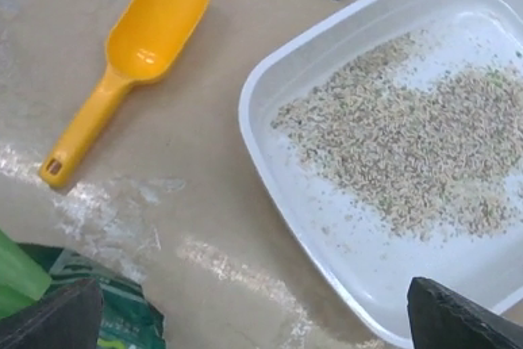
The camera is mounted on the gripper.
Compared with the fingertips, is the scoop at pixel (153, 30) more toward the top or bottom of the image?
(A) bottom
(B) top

(B) top

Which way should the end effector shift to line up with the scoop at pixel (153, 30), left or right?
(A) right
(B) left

(B) left

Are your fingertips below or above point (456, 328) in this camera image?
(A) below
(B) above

(B) above

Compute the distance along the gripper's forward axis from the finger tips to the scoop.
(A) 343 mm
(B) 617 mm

(A) 343 mm

